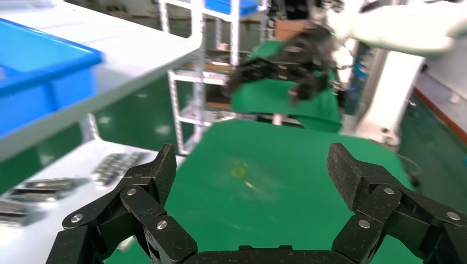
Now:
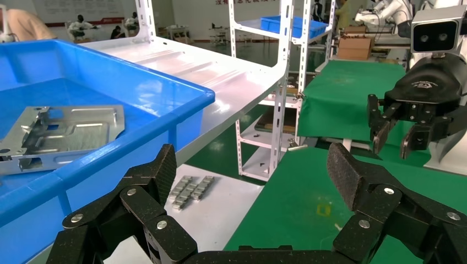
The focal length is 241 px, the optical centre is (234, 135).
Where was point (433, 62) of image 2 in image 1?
[305, 32]
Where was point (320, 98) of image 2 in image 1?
hidden
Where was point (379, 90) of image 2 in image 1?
hidden
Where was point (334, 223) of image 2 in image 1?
[246, 181]
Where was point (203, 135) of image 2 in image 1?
[95, 97]
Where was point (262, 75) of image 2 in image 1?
[177, 46]
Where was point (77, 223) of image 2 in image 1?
on the gripper
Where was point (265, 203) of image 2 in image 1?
[186, 170]
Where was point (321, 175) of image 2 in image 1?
[242, 143]
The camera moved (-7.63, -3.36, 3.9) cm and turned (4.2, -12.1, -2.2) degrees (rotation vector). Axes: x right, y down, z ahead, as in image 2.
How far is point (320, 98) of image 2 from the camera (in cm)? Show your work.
In image 1: hidden, so can't triangulate
Depth by eye ~ 140.5 cm
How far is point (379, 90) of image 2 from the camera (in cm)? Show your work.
In image 1: hidden, so can't triangulate
Depth by eye ~ 146.7 cm
